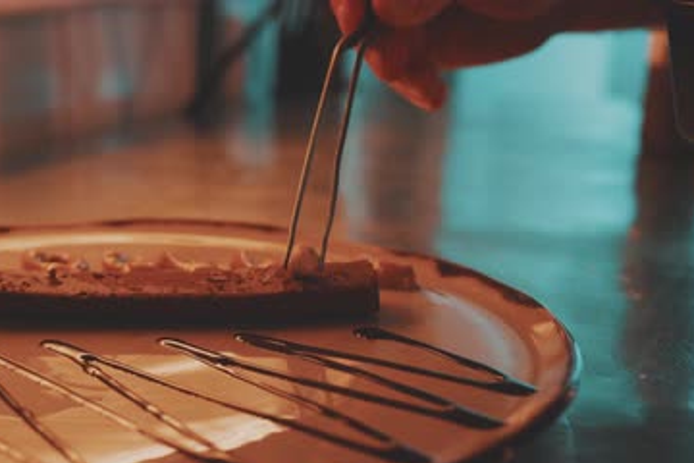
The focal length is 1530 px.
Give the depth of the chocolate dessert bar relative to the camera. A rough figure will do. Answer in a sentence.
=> From the viewpoint of this photo, the chocolate dessert bar is 50 centimetres away.
